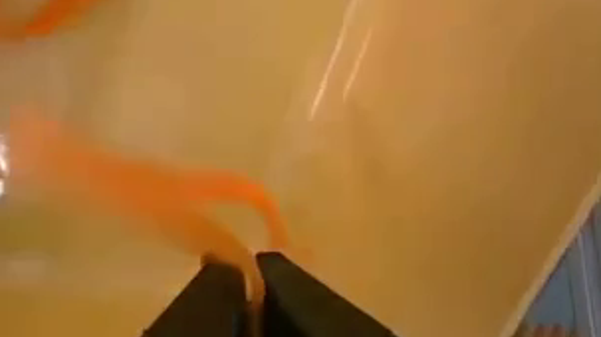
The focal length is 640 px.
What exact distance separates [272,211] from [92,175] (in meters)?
0.054

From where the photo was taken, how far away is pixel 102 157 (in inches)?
6.44

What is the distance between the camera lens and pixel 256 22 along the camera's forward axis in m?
0.163

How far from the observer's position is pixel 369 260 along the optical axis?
0.551 feet

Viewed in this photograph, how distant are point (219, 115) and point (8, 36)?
57 millimetres

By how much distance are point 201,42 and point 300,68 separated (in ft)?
0.094

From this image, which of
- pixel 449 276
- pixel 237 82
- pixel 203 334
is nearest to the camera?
pixel 203 334

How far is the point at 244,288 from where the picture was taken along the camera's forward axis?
0.093m

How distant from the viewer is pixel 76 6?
143 millimetres

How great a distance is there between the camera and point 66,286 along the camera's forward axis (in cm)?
17.5

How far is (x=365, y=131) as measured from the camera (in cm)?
17.4

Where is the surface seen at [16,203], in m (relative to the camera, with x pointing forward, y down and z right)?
(0.160, 0.009, -0.075)

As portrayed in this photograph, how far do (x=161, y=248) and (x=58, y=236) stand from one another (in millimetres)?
30

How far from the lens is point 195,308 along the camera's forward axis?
82 mm

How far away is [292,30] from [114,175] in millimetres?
60

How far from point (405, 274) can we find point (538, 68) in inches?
2.15

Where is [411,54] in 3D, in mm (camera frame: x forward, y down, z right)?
(162, -28, 26)

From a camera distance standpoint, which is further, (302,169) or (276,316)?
(302,169)

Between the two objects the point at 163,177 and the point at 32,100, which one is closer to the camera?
the point at 32,100

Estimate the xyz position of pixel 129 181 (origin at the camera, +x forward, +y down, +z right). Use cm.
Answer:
(17.0, 0.4, -4.6)

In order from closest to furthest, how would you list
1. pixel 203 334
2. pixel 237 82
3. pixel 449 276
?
pixel 203 334 → pixel 449 276 → pixel 237 82

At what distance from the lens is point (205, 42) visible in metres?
0.160
